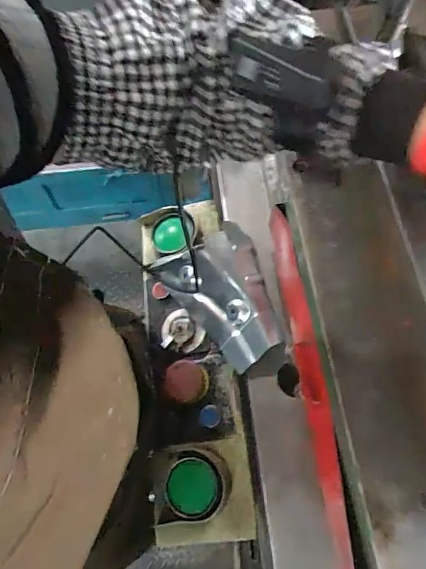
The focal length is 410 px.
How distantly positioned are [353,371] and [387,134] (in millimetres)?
258

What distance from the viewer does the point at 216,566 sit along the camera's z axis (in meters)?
1.120

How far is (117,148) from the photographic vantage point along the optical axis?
285 millimetres

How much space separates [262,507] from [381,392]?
0.234 meters

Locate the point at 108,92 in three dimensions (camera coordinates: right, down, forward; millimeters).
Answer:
(-65, -119, 256)

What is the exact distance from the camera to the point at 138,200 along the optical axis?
1086 millimetres

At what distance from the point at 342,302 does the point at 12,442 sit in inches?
14.48

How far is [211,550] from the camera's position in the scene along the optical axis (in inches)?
45.08

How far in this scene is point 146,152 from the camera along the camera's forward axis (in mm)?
300

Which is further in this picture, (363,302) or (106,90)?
(363,302)

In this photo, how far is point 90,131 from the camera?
26.2 centimetres

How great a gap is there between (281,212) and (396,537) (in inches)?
15.35

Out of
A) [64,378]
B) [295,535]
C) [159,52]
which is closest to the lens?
[159,52]

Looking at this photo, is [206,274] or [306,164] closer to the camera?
[306,164]

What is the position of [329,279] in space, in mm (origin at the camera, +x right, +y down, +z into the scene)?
(141, -6, 499)

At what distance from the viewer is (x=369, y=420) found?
1.388 feet

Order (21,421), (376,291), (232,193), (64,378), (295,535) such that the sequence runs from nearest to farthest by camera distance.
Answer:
(21,421) < (64,378) < (376,291) < (295,535) < (232,193)

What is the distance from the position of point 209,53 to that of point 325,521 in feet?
1.696

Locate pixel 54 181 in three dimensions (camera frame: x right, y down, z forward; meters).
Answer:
(-0.390, -0.253, 1.017)

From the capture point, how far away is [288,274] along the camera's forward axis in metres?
0.582

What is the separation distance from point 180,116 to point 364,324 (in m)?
0.289

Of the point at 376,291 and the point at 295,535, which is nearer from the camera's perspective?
the point at 376,291

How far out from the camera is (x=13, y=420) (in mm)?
233
